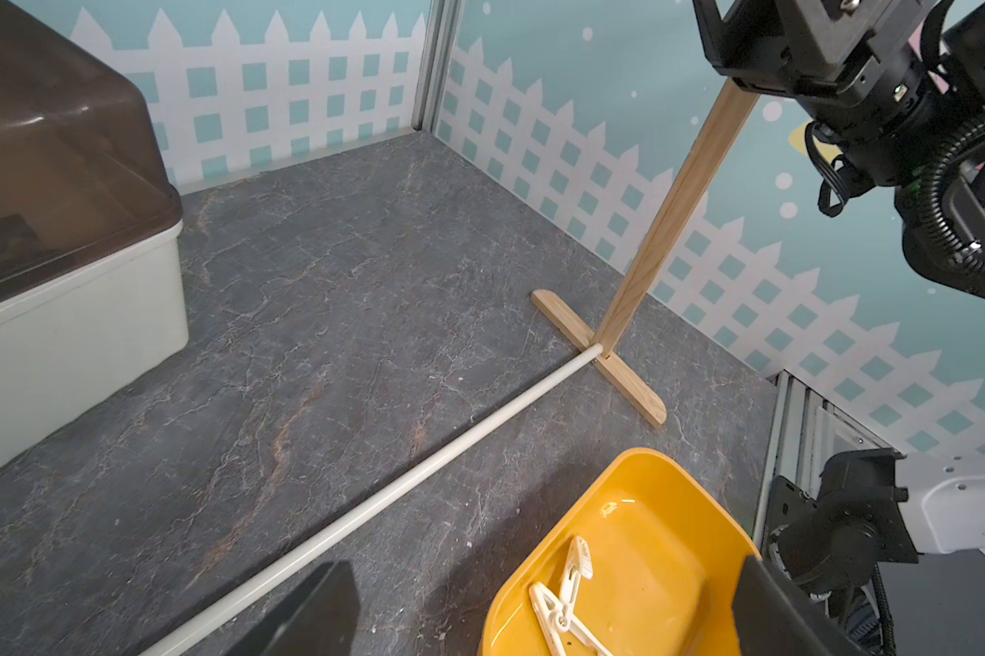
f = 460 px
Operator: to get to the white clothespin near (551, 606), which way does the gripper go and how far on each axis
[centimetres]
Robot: 0.8 cm to the right; 25.4 cm down; 16.6 cm forward
